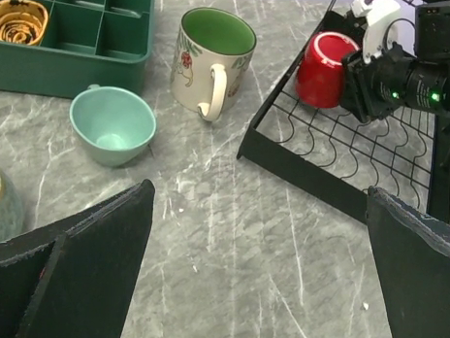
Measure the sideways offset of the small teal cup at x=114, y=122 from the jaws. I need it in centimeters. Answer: 19.2 centimeters to the left, approximately.
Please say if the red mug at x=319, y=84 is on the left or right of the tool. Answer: Right, that's it.
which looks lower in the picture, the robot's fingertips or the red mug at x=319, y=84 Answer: The robot's fingertips are lower in the picture.
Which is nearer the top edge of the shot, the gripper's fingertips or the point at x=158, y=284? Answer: The gripper's fingertips are closer to the top edge than the point at x=158, y=284.
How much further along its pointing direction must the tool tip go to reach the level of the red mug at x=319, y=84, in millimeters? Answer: 333 millimeters along the approach axis.
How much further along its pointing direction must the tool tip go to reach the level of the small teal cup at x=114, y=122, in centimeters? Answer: 23.5 centimeters.
